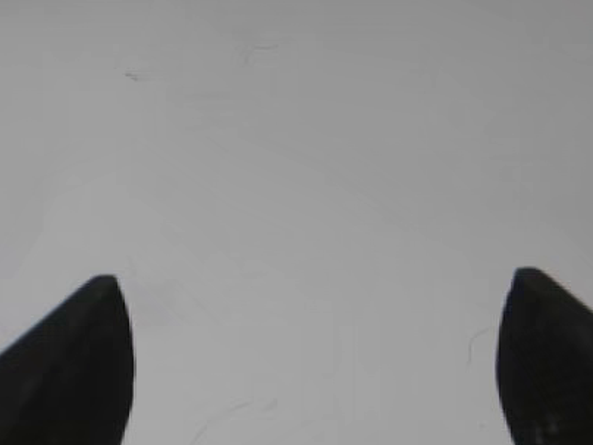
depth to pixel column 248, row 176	402 millimeters.
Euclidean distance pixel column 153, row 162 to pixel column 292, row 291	114 millimeters.
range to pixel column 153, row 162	408 millimeters.
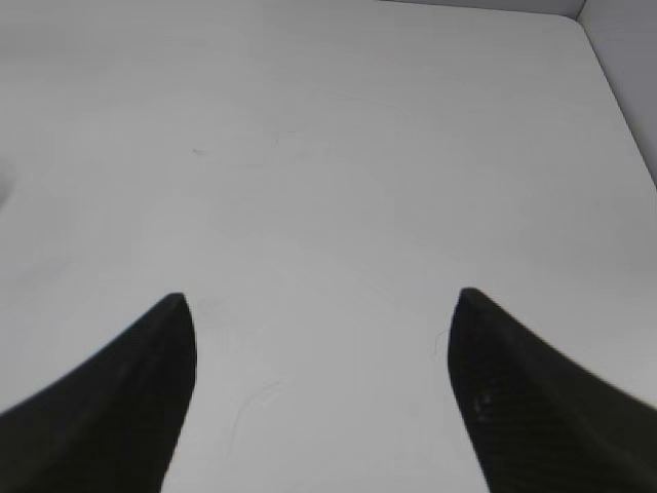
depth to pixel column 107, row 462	76 millimeters.
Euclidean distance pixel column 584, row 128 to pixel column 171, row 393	481 millimeters.
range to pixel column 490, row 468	100 millimeters.
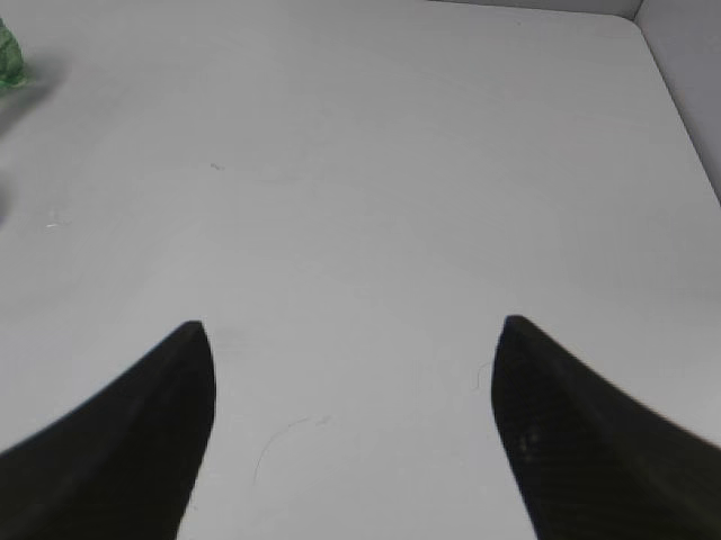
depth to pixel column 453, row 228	413 millimeters.
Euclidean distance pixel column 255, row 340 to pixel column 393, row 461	113 millimeters.
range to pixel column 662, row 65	548 millimeters.
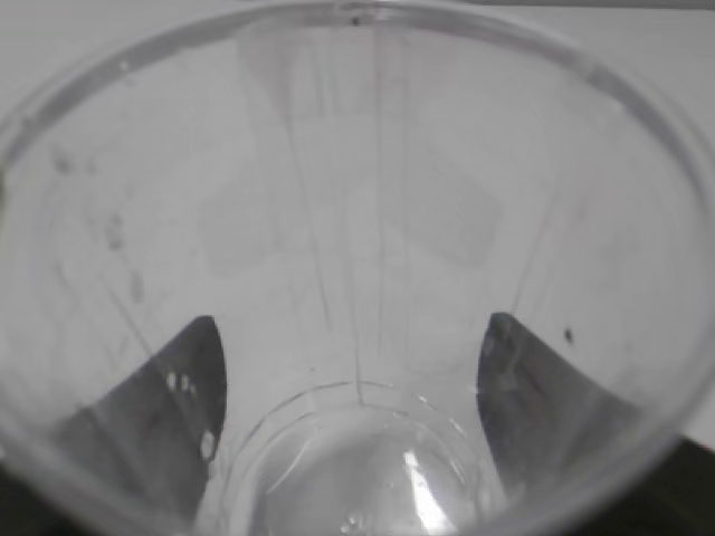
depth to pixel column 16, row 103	261 millimeters.
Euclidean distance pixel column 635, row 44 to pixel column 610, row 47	12 millimeters.
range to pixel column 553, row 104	209 millimeters.
